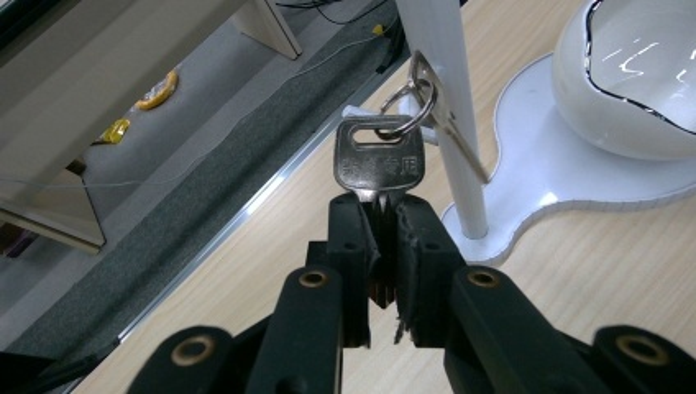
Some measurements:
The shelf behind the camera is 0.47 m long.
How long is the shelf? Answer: 0.47 m
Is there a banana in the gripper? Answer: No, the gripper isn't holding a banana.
The white upright post at (463, 127): more than 300 mm from the lens or not? Write 1 for yes and 0 for no. Answer: 0
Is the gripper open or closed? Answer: Closed on an object
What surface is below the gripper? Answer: A light wood-grain tabletop
Tell me which of the silver key at (378, 163) and the spot at pixel (535, 222) is more distant from the lens. Reply in plain English. Answer: Of the silver key at (378, 163) and the spot at pixel (535, 222), the more distant from the viewpoint is the spot at pixel (535, 222).
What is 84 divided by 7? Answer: 84 divided by 7 is 12.
